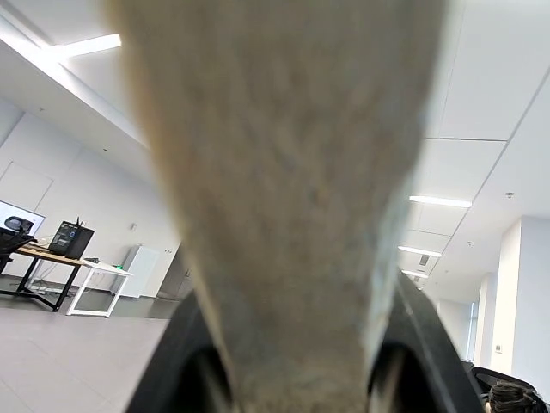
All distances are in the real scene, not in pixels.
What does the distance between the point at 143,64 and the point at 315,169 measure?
3.1cm

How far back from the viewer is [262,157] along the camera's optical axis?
0.044 metres

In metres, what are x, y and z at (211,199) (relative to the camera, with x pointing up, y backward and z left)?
(0.004, -0.047, 0.013)

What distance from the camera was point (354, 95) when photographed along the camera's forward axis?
0.042m

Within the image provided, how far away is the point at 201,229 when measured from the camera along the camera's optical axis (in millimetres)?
49

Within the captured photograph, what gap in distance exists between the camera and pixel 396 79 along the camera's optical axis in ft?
0.135

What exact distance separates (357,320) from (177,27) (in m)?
0.062

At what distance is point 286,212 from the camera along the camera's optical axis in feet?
0.157

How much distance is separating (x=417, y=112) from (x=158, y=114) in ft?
0.139

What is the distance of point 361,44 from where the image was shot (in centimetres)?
3.9

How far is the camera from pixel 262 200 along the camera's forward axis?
0.047 metres

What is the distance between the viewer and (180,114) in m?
0.042

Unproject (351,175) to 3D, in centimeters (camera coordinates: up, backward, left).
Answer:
(0.8, -4.6, -1.2)

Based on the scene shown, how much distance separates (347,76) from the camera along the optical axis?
0.040 meters

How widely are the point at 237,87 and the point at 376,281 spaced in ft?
0.146

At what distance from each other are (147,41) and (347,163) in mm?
36

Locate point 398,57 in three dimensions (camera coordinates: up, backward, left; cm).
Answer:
(2.5, -4.0, -1.7)

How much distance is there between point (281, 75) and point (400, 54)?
18 millimetres
